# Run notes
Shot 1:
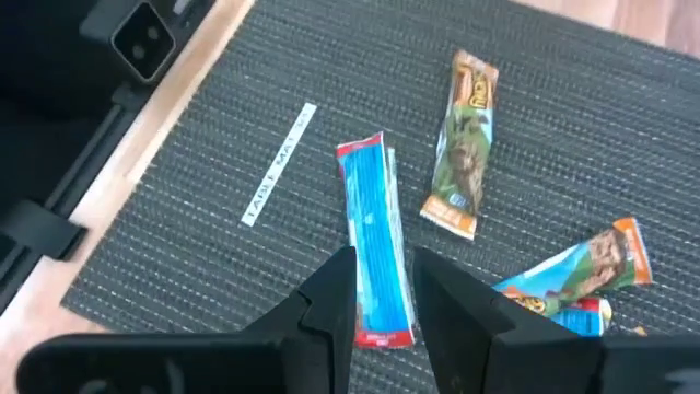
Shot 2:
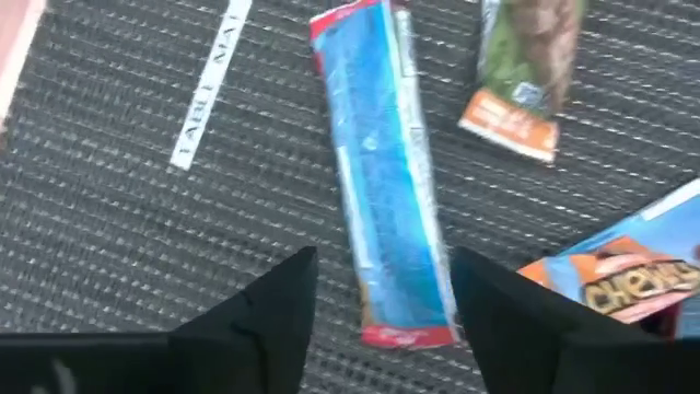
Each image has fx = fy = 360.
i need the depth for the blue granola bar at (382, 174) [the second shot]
141 millimeters
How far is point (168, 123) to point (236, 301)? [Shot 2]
116 millimeters
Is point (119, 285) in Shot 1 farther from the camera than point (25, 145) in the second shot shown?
Yep
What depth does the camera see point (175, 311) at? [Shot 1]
227 millimeters
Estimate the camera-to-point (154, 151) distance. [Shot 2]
156 millimeters
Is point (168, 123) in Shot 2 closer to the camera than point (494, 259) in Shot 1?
Yep
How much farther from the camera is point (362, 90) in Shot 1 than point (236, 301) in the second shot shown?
211 millimeters
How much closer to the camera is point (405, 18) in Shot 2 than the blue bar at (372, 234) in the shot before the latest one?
88 millimeters
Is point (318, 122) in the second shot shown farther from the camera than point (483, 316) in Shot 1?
Yep
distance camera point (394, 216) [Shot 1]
241 millimeters
